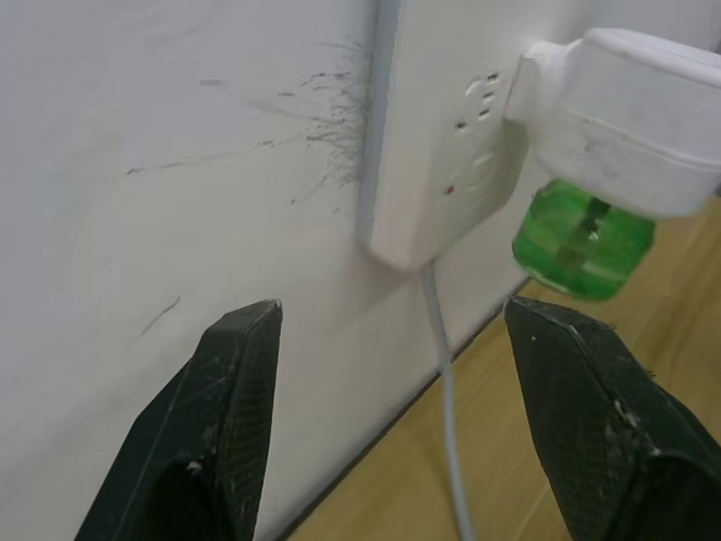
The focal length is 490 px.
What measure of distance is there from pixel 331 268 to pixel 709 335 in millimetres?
397

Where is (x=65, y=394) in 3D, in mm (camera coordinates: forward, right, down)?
(125, -78, 33)

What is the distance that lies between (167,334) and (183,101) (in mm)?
67

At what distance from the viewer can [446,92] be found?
0.145m

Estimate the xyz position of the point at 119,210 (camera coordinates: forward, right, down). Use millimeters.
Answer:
(112, -56, -14)

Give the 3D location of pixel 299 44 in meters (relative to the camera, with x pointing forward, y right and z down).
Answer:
(0.124, -0.016, -0.058)

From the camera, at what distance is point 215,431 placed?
0.203 ft

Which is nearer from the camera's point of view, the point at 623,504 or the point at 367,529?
the point at 623,504

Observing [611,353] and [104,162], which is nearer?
[611,353]

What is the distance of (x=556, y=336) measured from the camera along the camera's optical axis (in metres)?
0.080

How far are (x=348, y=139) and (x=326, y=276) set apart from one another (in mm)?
53

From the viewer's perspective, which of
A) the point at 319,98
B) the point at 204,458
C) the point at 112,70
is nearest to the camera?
the point at 204,458

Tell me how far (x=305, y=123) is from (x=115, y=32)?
0.056 meters

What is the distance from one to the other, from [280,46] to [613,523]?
11.9cm

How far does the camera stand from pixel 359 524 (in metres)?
0.279

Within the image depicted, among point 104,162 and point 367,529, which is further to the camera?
point 367,529

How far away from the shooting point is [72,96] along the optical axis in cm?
9.4

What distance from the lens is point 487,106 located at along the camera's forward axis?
0.164m

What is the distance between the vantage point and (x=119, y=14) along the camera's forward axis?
92 millimetres

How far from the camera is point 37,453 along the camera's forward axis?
0.127 m

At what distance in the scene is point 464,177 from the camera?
0.179m

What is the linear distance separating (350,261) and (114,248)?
94 mm

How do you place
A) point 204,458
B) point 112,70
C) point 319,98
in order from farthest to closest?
point 319,98 → point 112,70 → point 204,458
